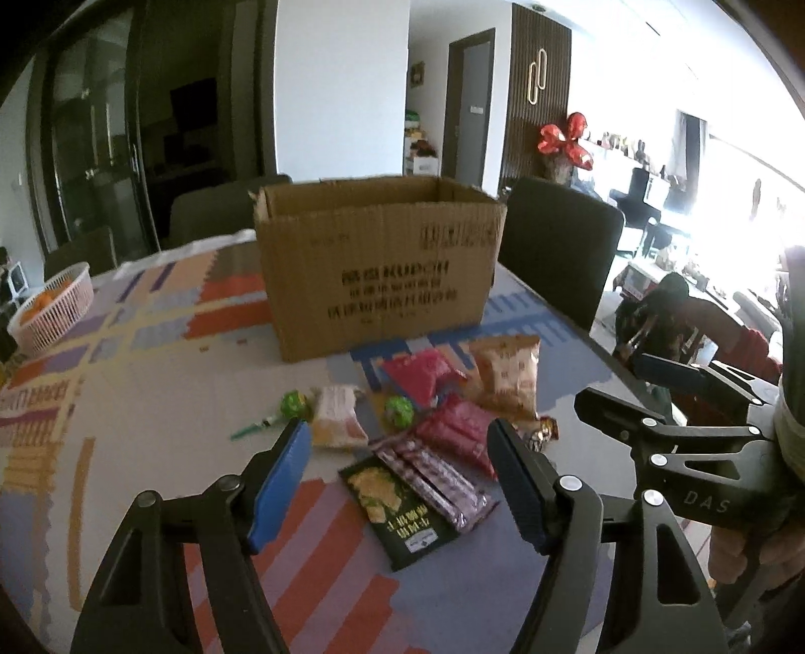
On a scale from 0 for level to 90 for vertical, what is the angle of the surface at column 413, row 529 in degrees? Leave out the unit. 4
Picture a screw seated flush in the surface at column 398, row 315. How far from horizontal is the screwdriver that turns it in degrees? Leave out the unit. 3
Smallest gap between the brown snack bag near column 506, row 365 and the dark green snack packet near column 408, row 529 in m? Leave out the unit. 0.096
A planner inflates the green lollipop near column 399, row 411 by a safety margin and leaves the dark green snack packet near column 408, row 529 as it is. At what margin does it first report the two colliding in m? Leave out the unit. 0.033
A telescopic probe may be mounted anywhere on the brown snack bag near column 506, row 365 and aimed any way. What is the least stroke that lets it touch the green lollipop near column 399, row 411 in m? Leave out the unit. 0.055
